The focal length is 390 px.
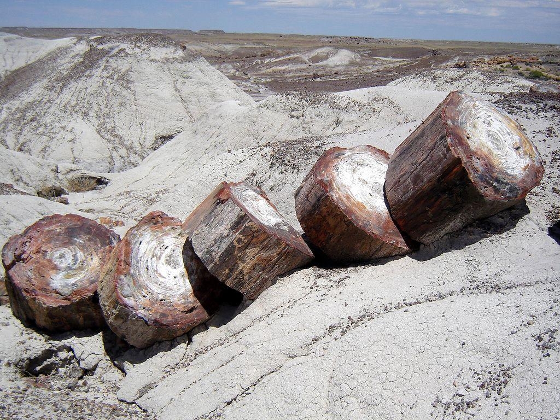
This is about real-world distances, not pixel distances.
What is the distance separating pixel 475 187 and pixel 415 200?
1.80 feet

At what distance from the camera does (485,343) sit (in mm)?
2898

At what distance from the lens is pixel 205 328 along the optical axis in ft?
13.8

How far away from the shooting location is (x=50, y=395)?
390cm

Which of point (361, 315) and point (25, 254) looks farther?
point (25, 254)

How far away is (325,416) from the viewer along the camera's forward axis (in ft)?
9.47

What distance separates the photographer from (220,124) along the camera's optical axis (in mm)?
11414

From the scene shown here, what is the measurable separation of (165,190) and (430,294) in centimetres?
655

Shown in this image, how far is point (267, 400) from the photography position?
318 cm

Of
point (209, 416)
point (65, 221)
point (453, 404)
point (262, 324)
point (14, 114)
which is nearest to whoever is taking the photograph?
point (453, 404)

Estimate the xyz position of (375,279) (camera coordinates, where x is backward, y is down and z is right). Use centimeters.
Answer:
(-402, 72, 99)

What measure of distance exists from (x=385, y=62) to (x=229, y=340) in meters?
46.2

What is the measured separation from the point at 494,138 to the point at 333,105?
6750mm

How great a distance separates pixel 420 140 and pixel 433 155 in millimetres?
319

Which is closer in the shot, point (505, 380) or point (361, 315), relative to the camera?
point (505, 380)

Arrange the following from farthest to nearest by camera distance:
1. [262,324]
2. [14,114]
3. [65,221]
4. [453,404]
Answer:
[14,114], [65,221], [262,324], [453,404]

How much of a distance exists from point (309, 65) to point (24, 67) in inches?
1171

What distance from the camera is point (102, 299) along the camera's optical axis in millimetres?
4078

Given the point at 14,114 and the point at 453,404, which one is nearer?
the point at 453,404

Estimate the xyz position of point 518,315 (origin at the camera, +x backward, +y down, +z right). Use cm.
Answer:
(-305, 82, 186)

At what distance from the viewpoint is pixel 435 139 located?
379 cm

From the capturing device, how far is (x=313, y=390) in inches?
121

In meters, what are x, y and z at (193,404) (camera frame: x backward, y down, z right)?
(-3.43, 1.72, -0.76)
